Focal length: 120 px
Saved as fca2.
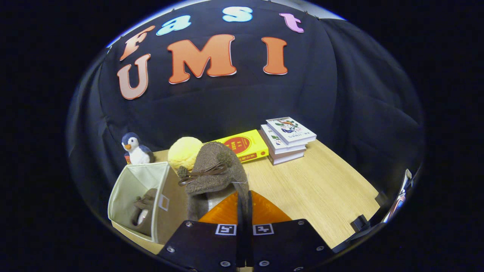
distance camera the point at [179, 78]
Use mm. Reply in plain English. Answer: About 493 millimeters from the camera.
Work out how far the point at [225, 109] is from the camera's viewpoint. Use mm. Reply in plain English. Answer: 662 millimeters from the camera.
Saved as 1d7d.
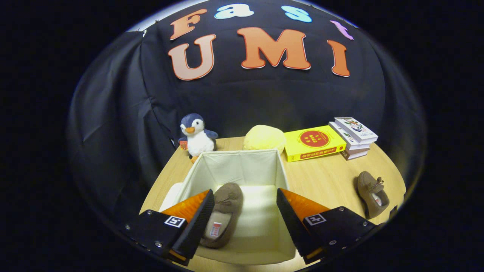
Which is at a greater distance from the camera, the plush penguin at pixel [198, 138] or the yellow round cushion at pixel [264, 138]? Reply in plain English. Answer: The farther one is the plush penguin.
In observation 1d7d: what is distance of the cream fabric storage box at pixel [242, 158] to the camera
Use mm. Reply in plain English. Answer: Roughly 298 millimeters from the viewpoint.
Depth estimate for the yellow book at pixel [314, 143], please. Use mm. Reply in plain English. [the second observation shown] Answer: 438 millimeters from the camera.
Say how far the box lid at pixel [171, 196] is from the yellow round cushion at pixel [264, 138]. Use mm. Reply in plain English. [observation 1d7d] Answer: It's about 413 millimeters.
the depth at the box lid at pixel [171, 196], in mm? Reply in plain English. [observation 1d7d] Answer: Its depth is about 343 millimeters.
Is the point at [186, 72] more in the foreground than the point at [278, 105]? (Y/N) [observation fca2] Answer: Y
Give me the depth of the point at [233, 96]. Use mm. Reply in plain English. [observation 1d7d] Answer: About 620 millimeters.
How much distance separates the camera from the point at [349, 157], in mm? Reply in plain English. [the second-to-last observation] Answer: Roughly 762 millimeters.
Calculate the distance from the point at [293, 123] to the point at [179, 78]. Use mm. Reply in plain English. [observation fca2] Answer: I get 658 millimeters.
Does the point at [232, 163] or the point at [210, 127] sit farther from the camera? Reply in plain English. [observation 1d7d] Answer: I think the point at [210, 127].
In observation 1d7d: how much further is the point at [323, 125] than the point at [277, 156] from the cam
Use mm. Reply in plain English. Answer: By about 404 millimeters.
